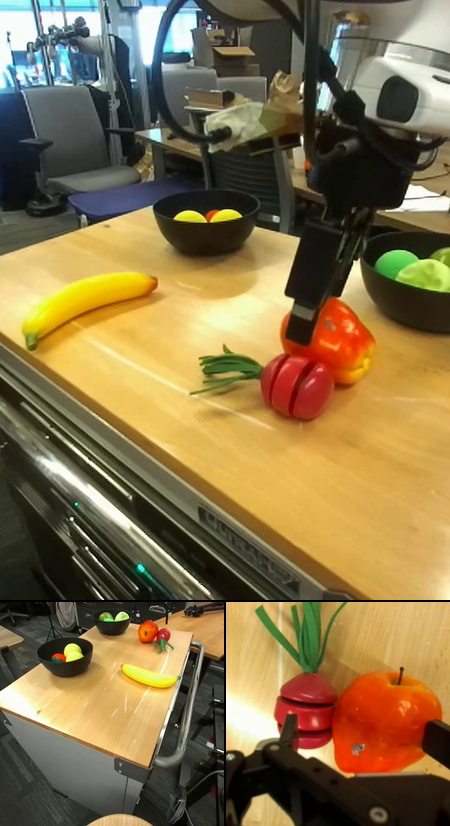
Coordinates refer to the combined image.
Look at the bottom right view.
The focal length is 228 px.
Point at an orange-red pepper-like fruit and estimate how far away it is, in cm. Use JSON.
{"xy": [385, 708], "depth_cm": 14.3}
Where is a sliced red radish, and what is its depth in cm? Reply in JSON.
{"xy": [306, 714], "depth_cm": 16.9}
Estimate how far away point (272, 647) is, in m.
0.215
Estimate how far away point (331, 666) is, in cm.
21.1
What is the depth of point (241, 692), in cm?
22.9
